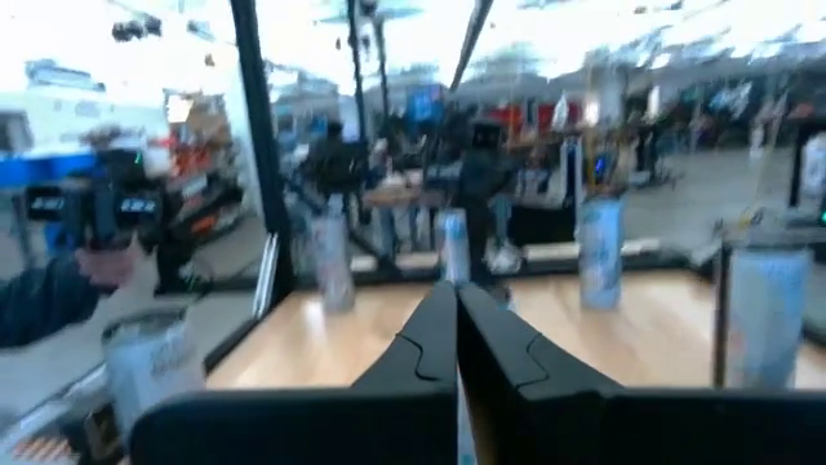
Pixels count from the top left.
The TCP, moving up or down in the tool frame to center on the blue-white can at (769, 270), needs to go 6.3 centimetres down.
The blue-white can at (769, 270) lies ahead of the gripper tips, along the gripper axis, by 14.7 centimetres.
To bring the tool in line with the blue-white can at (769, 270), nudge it right.
